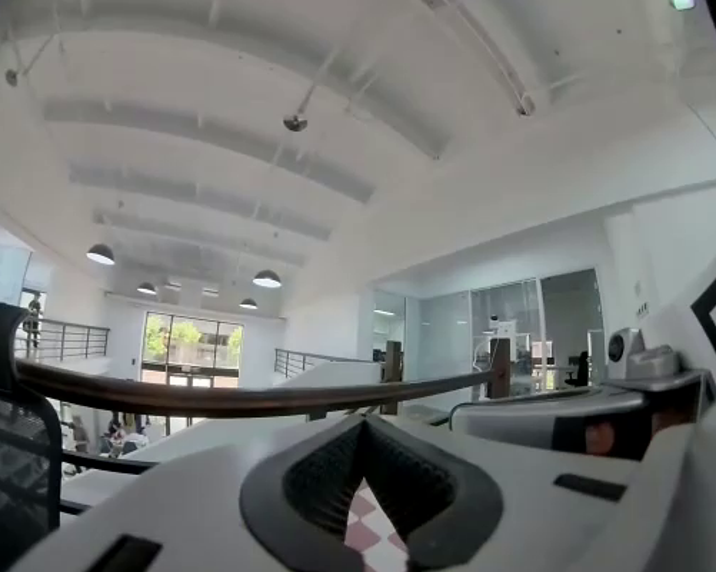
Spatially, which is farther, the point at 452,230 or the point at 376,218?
the point at 376,218

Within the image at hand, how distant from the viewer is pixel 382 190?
11.204ft

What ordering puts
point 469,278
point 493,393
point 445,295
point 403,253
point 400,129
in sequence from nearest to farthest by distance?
point 493,393 < point 400,129 < point 403,253 < point 469,278 < point 445,295

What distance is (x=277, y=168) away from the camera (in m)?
2.94

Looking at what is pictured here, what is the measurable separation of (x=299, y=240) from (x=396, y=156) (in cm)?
281.1

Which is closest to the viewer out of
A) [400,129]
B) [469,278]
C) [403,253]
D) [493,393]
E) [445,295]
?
[493,393]

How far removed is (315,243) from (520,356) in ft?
15.09

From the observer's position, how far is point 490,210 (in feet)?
6.15

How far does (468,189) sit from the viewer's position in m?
2.12

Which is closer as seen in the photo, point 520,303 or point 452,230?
point 452,230

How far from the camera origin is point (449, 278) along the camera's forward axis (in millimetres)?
3447

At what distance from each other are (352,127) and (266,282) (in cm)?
282.6

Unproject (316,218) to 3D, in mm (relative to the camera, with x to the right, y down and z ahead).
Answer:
(-836, -1385, 4302)

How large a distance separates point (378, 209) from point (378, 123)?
1.44 m

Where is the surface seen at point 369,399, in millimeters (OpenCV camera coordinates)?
(40, 404, 700)

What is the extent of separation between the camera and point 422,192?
270.2 centimetres

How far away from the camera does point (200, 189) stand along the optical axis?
3.32 meters

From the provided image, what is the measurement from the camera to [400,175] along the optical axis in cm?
314.6

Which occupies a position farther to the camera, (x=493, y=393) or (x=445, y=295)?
(x=445, y=295)

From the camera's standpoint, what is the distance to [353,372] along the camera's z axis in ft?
7.56

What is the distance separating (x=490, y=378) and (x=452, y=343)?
277.0 cm

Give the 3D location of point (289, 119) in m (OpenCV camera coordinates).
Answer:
(-0.563, -1.391, 1.547)

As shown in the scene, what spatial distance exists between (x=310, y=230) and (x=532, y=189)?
3.88 metres
